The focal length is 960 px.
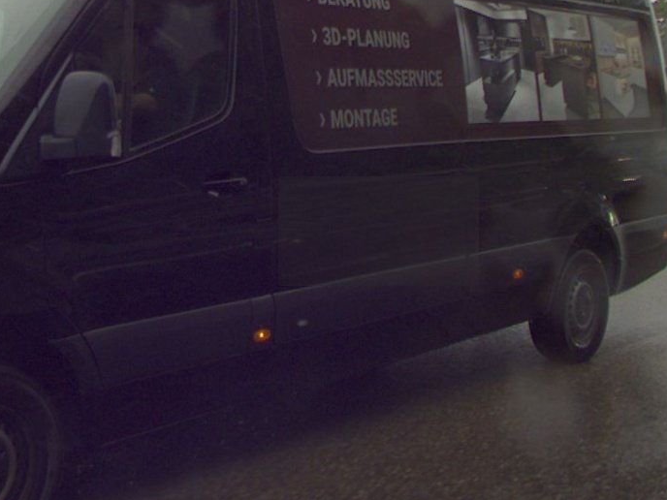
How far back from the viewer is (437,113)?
5026mm

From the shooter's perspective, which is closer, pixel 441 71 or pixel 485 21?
pixel 441 71

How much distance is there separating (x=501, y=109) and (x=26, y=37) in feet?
8.51

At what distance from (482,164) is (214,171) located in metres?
1.89

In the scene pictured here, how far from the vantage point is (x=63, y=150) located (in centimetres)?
319

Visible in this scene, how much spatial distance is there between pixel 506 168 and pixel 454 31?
74 centimetres

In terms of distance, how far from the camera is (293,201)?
162 inches

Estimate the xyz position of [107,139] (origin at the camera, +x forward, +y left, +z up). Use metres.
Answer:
(3.35, 0.80, 0.37)

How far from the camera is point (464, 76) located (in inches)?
205

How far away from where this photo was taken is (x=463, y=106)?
206 inches

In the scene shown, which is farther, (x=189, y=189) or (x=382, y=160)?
(x=382, y=160)

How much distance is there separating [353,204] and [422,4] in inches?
47.4

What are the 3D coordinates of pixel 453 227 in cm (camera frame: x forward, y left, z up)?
(511, -58, 12)

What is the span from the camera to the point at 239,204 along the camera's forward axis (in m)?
3.91

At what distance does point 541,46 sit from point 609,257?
139cm

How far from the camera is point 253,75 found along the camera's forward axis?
166 inches

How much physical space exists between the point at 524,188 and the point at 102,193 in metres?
2.96

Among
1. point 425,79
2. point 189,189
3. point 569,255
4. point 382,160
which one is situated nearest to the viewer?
point 189,189

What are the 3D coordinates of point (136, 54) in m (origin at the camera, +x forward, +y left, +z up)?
(3.52, 0.73, 0.70)

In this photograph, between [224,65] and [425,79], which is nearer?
[224,65]

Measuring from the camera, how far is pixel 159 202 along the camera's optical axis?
11.7 feet

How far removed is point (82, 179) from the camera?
3.23 metres

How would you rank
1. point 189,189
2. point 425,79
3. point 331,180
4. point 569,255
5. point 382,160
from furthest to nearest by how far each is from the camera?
1. point 569,255
2. point 425,79
3. point 382,160
4. point 331,180
5. point 189,189
